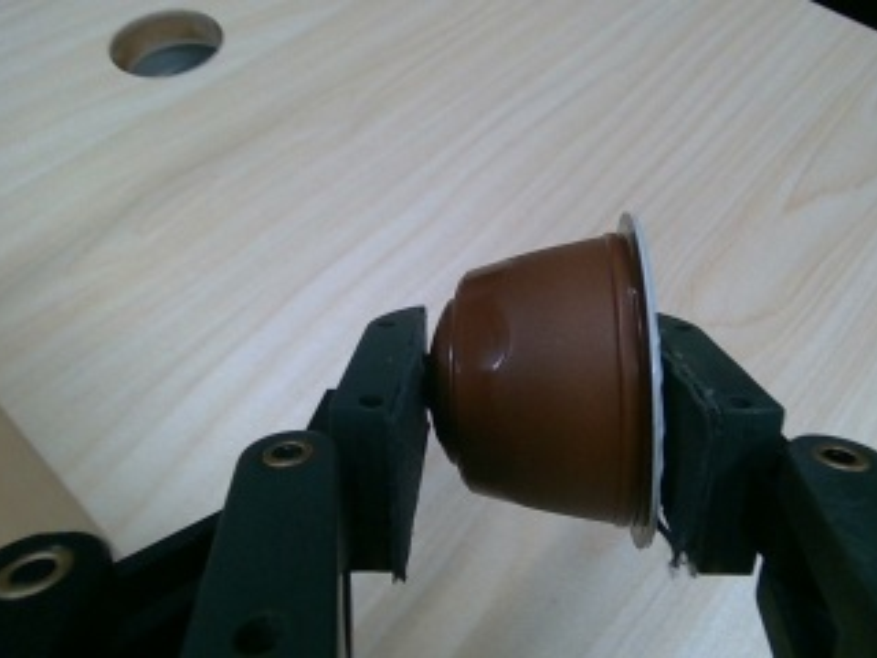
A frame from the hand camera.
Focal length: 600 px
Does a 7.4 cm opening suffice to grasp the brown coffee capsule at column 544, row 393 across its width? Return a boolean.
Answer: True
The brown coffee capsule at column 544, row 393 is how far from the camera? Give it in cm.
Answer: The depth is 8 cm.
